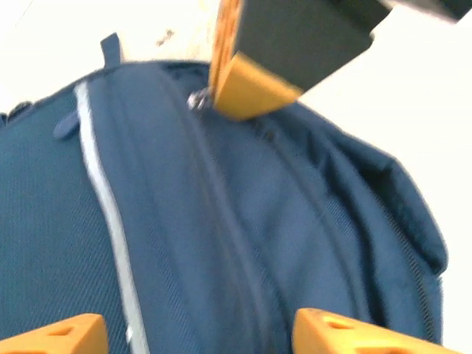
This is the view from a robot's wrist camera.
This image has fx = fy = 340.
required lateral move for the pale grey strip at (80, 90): left
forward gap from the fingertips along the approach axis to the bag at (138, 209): 7.6 centimetres
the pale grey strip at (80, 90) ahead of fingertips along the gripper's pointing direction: 15.6 centimetres
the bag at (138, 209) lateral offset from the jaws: left by 2.9 centimetres
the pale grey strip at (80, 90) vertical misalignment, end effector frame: up by 4.3 centimetres
